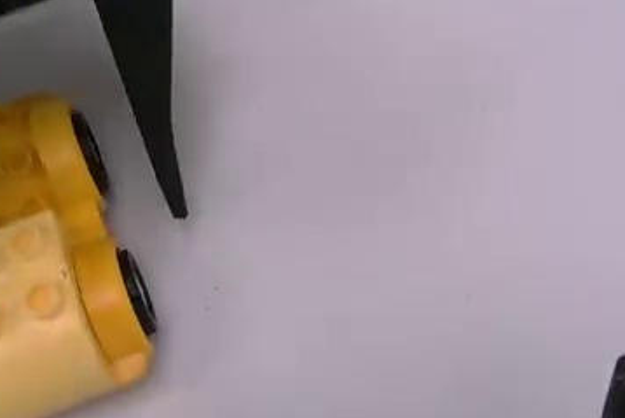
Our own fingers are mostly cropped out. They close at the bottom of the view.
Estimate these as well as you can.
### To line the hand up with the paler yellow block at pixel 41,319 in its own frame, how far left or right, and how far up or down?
5.9 centimetres left and 4.2 centimetres down

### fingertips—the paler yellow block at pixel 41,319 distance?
~9.8 centimetres

